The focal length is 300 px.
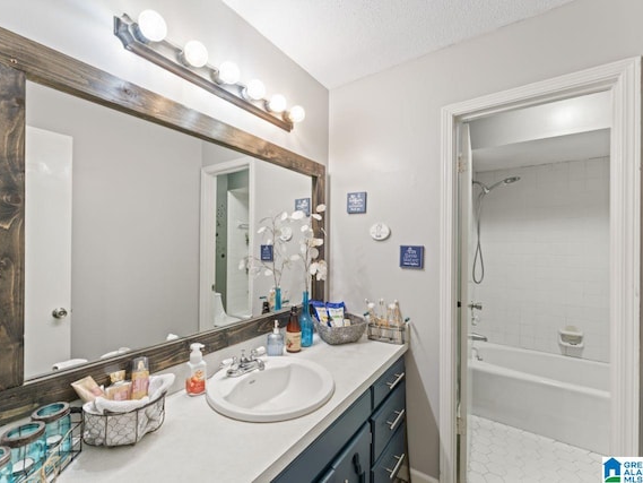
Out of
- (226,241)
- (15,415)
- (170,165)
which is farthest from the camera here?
(226,241)

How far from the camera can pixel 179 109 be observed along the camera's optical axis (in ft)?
3.58

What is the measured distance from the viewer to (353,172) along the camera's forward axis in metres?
1.87

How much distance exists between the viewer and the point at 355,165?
73.2 inches

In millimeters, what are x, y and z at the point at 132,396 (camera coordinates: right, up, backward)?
(-558, -456, -871)

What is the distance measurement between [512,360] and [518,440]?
83cm

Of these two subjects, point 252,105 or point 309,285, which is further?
point 309,285

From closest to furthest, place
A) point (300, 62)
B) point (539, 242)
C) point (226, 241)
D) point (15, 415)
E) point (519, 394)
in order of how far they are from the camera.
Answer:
point (15, 415) → point (226, 241) → point (300, 62) → point (519, 394) → point (539, 242)

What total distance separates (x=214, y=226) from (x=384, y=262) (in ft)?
3.16

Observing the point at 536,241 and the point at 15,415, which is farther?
the point at 536,241

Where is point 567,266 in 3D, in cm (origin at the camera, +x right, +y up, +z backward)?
(215, -22, -276)

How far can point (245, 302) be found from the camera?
1442 millimetres

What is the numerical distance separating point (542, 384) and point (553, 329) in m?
0.78

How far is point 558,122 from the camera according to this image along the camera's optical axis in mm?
1979

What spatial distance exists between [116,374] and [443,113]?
1.77m

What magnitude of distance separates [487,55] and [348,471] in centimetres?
189

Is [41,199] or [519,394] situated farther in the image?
[519,394]

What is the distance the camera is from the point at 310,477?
90 cm

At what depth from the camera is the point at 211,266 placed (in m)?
1.29

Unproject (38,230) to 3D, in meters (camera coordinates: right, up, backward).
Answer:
(-0.78, 0.03, -0.80)

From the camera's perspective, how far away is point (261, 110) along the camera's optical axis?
1445 millimetres

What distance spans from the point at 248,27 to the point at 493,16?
43.4 inches

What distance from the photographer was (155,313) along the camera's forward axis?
3.54 feet
